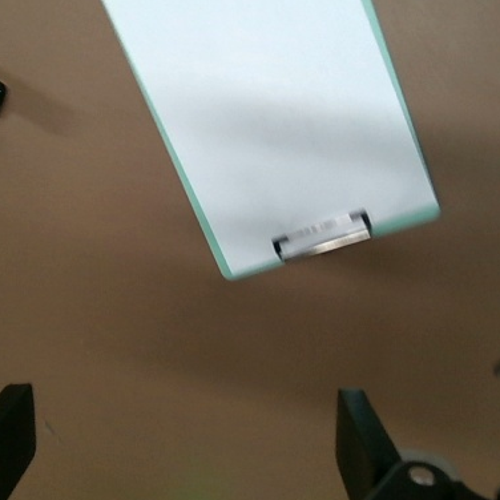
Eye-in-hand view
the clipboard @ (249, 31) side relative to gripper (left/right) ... right
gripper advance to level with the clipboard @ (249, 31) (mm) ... 319
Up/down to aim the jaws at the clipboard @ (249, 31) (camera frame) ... up
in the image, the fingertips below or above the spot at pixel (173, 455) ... above
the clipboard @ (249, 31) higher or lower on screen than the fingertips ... higher
